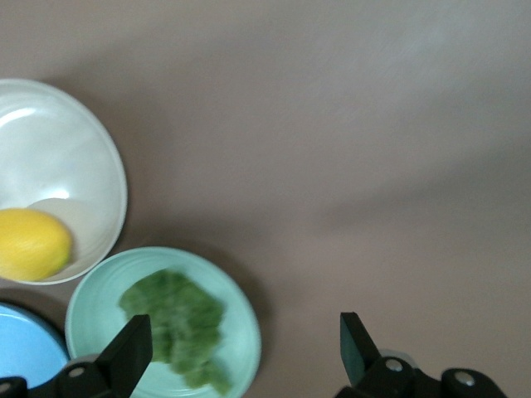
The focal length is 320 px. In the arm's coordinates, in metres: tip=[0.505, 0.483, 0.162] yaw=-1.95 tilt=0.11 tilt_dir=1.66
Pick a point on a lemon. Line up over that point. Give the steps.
Lemon: pixel (36, 240)
Spot straight below the gripper: (270, 236)
Offset right in the picture ≈ -0.212 m
Offset up in the picture ≈ 0.004 m
Picture right, in the arm's axes = (cos(yaw), sin(yaw)) = (cos(-1.95), sin(-1.95)) = (-0.370, -0.929)
Picture up, in the arm's axes = (-sin(yaw), cos(yaw)) = (0.929, -0.370)
Move = offset right * picture right + offset up * picture up = -0.212 * (-0.370, -0.929) + 0.004 * (0.929, -0.370) = (0.082, 0.195) m
New position = tip + move = (0.505, 0.483) + (0.082, 0.195) = (0.587, 0.678) m
Length of the move = sqrt(0.082^2 + 0.195^2) = 0.212 m
Already lined up (within 0.02 m)? 0.212 >= 0.02, so no
